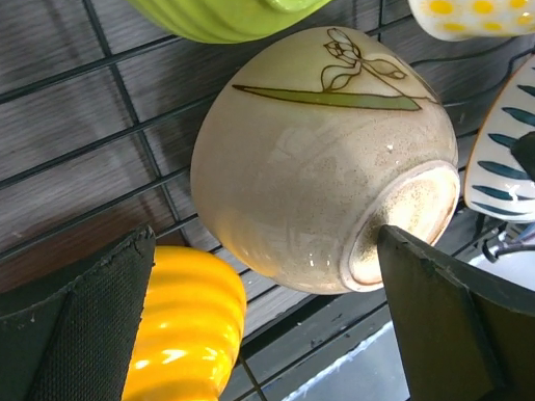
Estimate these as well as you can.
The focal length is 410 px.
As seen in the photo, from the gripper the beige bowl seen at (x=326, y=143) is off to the right.
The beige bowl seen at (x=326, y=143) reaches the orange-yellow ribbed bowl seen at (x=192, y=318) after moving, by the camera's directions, 51 mm to the left, 69 mm down and 37 mm forward.
